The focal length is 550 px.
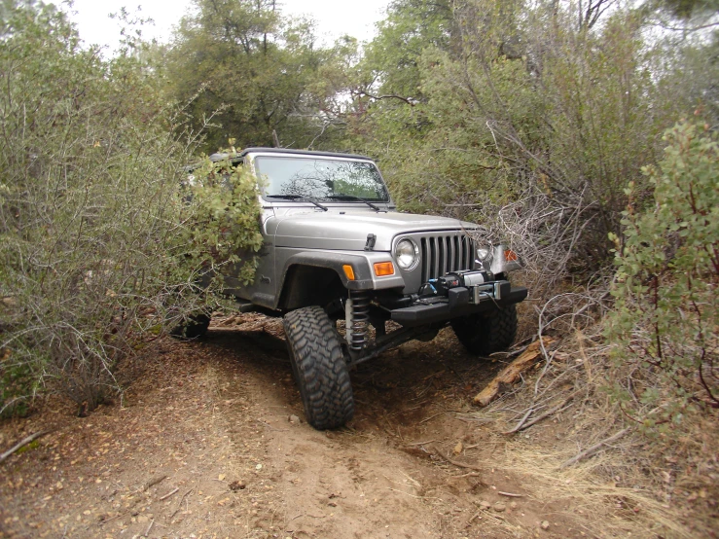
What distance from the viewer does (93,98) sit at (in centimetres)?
511

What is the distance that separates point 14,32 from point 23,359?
3568 mm

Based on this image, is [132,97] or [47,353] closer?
[47,353]

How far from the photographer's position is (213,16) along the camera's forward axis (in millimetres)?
20344

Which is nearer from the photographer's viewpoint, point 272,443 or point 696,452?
point 696,452

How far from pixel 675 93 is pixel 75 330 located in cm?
478

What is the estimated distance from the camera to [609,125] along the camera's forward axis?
4.40 metres

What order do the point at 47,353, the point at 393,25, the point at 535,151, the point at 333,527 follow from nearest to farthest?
the point at 333,527 < the point at 47,353 < the point at 535,151 < the point at 393,25

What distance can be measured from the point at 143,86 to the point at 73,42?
31.2 inches

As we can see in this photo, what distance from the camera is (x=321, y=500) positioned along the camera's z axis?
2.82m

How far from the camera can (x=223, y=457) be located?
10.2 ft

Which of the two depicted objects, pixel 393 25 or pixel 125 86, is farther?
pixel 393 25

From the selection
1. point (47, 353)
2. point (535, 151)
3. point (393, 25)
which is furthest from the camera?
point (393, 25)

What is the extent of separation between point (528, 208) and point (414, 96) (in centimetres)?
768

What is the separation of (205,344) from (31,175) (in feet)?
7.84

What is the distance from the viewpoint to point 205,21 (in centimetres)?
2047

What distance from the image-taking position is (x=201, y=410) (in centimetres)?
371

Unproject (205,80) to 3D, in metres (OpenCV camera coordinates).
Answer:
(-5.39, -6.64, 19.34)

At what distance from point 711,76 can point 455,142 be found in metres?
2.55

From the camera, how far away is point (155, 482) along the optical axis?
9.28ft

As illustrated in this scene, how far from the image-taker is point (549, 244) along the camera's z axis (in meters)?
4.79

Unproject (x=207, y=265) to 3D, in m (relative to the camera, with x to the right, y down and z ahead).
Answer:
(-1.32, -0.04, 4.80)

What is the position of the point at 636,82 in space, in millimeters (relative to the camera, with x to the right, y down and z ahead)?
(2223, -1501, 4422)
